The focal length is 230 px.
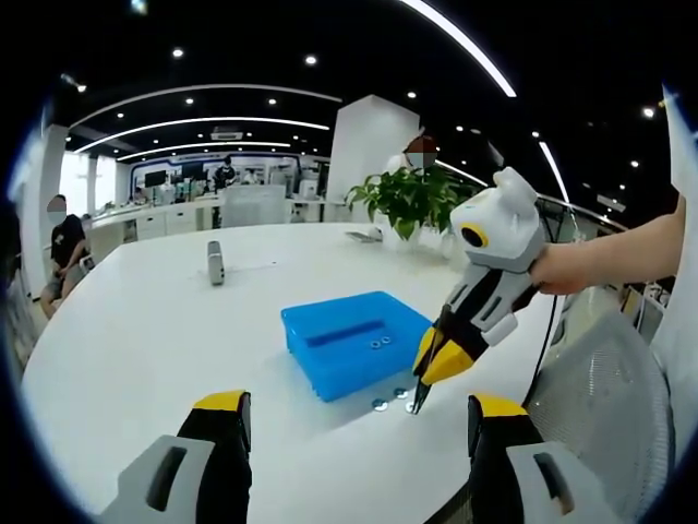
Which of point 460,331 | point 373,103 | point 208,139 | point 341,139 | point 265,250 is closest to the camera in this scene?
point 460,331

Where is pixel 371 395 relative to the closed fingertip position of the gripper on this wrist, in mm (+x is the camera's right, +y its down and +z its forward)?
(7, 64, 117)

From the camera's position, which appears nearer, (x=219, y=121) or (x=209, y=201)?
(x=209, y=201)

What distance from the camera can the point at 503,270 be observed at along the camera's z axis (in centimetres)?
18.1

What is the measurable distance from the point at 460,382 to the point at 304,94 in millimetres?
4047

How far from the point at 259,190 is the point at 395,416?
1.680m

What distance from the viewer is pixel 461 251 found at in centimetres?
69.3

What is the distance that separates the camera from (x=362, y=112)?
2530 mm

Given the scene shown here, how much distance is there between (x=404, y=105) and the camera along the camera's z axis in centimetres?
263.7

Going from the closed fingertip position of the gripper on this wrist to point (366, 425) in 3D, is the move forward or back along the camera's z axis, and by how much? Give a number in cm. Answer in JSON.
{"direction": "forward", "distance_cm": 8.1}

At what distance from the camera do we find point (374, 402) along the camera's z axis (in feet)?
0.739

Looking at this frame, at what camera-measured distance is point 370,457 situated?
0.161 m

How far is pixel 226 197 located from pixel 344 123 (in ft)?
8.309

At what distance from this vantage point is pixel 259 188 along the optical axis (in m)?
1.442

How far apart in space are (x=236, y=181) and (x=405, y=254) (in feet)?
16.100

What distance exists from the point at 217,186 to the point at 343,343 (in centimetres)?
525.6

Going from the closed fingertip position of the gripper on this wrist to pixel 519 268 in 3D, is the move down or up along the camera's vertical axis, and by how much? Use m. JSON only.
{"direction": "up", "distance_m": 0.072}

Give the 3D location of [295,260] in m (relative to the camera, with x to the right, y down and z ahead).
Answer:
(-0.182, -0.066, 0.605)

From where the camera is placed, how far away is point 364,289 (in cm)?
48.6

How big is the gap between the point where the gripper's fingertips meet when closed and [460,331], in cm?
10.6

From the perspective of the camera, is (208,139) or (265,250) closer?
(265,250)

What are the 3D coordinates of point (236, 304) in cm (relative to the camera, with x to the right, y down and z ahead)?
(-22.2, 3.4, 36.3)

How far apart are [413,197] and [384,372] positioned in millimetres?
582

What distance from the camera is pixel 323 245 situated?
0.786 m

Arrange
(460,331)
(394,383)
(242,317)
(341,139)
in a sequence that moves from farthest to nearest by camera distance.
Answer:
(341,139) > (242,317) > (394,383) > (460,331)

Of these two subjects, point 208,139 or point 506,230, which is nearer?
point 506,230

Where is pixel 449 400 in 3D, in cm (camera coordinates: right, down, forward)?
(10.3, 13.5, 23.2)
